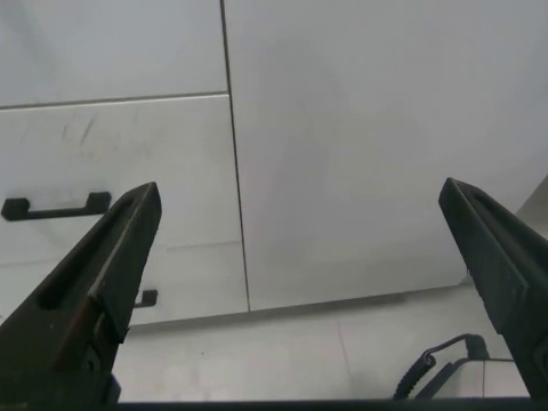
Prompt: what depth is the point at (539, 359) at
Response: It's roughly 7.8 cm from the lens.

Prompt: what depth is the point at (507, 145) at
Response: It's roughly 41.5 cm from the lens.

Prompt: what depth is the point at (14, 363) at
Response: It's roughly 6.4 cm from the lens.

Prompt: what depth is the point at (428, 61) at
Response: It's roughly 31.7 cm from the lens.

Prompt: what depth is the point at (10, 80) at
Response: It's roughly 28.5 cm from the lens.

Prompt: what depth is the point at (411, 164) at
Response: It's roughly 41.6 cm from the lens.

